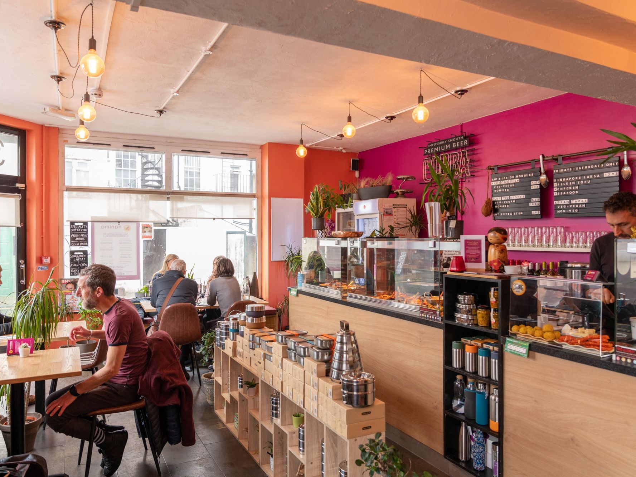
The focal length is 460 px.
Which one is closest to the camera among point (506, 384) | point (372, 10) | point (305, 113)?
point (372, 10)

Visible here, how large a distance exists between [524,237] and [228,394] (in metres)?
3.65

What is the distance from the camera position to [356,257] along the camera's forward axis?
4.41 metres

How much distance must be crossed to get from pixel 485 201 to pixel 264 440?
13.3ft

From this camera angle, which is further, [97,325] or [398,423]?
[97,325]

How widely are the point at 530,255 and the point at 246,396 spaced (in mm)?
3678

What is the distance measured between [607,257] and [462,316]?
1.32m

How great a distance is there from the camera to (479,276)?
2.98 metres

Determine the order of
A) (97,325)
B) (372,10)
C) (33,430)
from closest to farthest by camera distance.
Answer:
(372,10) → (33,430) → (97,325)

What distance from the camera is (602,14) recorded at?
8.54 ft

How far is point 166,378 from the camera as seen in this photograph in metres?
3.17

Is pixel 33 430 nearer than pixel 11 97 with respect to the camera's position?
Yes

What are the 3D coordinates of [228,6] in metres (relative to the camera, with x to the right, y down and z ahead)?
(-0.40, -1.03, 2.04)

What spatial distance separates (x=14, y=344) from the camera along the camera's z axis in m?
3.22

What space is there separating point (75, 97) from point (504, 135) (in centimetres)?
503

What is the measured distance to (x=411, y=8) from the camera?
221 centimetres

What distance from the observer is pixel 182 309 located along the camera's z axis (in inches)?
194

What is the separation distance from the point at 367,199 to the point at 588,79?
400 cm

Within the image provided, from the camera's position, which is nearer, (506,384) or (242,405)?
(506,384)

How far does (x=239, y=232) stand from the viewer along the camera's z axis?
7882mm

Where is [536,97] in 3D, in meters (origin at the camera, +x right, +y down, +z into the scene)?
(2.41, -1.55, 5.13)

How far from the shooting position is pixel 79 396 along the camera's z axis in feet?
9.85

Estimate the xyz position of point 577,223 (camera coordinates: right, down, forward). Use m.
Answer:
(2.74, -0.16, 4.91)
